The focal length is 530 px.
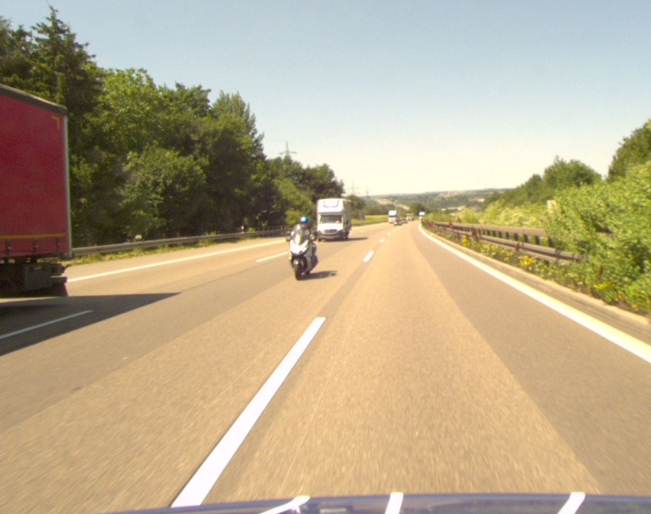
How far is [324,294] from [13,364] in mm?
6378

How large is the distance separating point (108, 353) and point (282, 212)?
6436 cm

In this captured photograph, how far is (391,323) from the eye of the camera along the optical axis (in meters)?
8.56

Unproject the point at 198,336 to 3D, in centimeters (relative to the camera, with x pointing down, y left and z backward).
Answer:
(116, 180, -845)

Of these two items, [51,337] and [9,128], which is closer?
[51,337]

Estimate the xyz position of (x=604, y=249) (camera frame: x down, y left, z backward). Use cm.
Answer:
(-13, -512, -911)

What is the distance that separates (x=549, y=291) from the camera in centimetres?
1015

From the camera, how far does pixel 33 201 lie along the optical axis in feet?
34.8

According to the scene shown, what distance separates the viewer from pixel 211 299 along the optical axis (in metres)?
12.2

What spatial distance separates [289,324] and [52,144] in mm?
6111

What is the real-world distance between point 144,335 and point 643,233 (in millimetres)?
7387

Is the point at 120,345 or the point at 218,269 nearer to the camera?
the point at 120,345

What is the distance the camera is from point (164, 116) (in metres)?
49.4

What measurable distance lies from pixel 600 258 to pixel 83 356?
24.7 ft

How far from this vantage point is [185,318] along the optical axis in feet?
32.7

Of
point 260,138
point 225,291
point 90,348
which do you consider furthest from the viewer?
point 260,138

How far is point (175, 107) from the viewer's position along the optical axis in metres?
51.7

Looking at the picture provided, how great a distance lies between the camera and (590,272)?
8124 mm

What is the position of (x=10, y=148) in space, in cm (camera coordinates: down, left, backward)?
(-191, 531, -1003)

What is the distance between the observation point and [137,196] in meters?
41.6

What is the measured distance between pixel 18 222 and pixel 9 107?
198cm

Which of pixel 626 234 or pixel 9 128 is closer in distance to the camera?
pixel 626 234

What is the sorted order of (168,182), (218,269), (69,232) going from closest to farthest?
(69,232) < (218,269) < (168,182)
